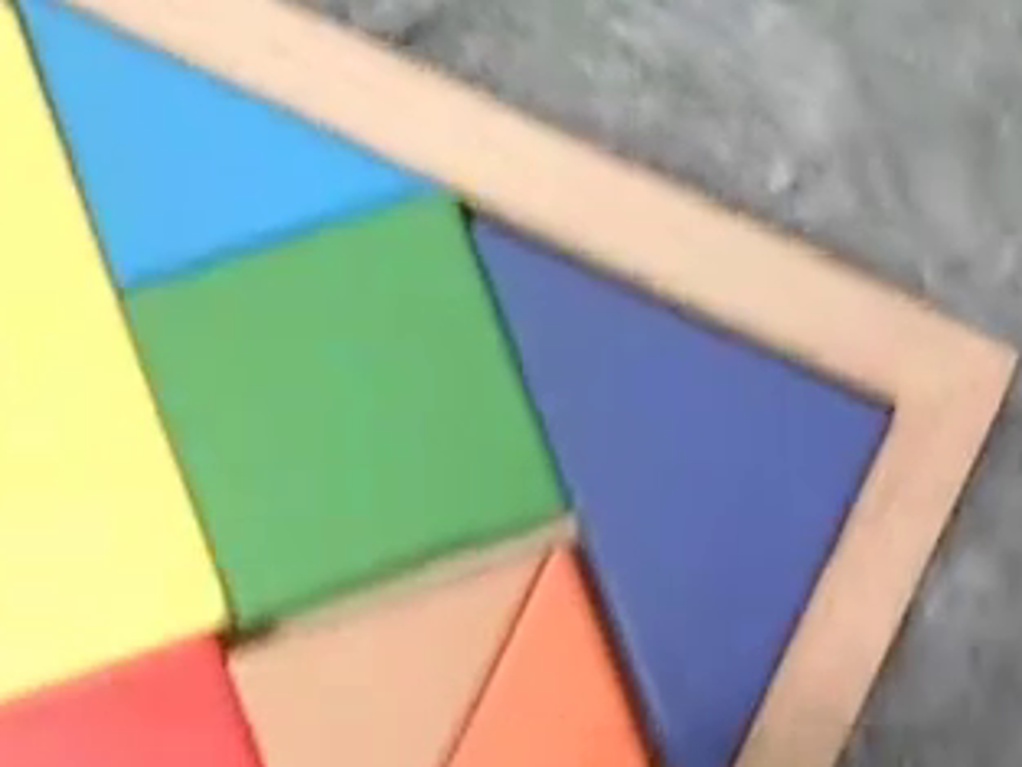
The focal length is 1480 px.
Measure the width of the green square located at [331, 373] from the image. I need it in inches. 1.4 in
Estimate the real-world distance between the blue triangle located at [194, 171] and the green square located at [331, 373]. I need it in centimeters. 2.5 cm
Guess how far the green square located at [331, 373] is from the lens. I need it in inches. 6.0 in
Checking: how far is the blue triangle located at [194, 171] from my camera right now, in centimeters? 15.3 cm
